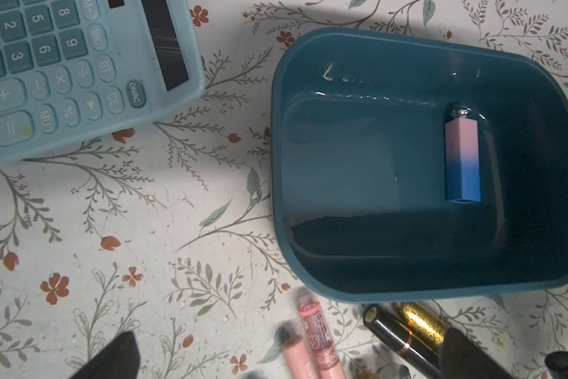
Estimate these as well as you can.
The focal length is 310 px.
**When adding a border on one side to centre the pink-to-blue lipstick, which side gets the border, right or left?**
right

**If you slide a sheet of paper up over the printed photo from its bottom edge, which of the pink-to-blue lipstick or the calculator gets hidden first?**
the pink-to-blue lipstick

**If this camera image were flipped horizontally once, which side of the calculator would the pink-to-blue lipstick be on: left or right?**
left

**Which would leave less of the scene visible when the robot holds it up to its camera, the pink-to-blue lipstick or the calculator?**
the calculator

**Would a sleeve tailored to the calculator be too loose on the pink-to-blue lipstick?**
yes

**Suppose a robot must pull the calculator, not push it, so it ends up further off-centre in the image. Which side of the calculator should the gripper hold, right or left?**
left

